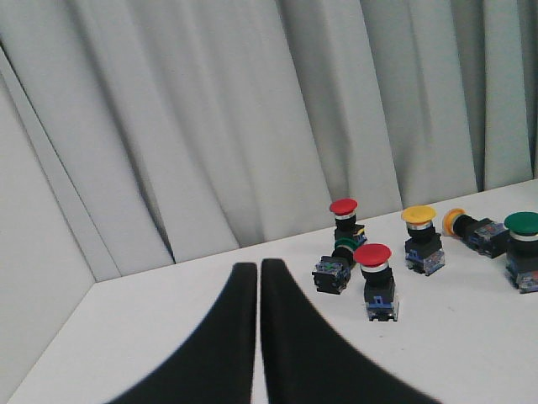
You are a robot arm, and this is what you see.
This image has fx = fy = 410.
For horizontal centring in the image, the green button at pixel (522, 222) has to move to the left.
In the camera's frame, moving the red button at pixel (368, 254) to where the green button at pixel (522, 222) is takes 0.146 metres to the right, 0.036 metres up and 0.023 metres back.
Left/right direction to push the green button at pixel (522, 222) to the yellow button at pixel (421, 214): left.
